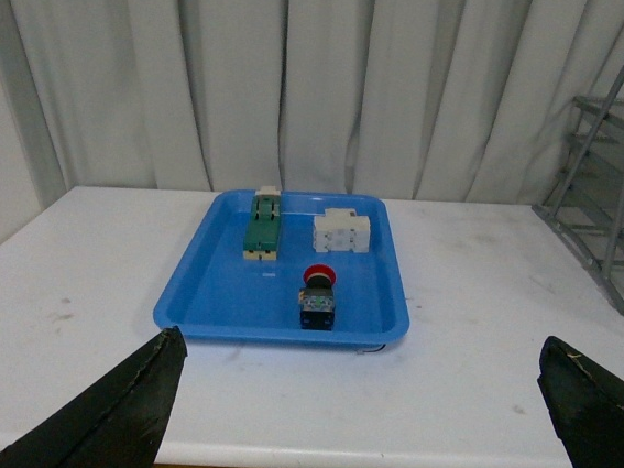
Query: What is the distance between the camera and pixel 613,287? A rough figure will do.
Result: approx. 53 cm
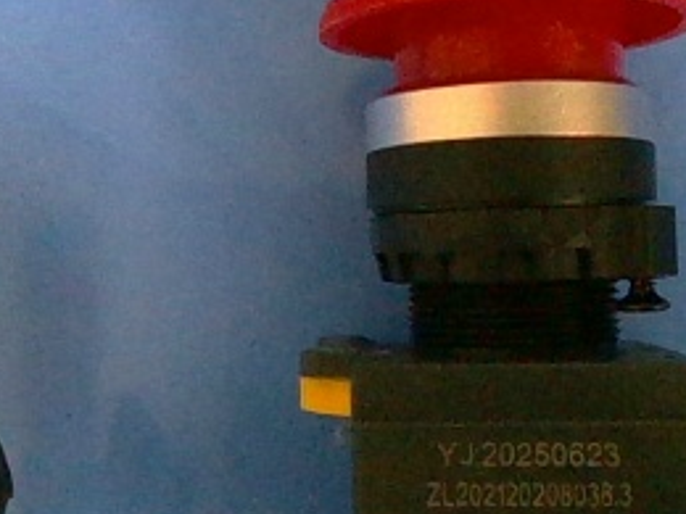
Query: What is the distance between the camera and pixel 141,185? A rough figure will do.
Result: approx. 13 cm
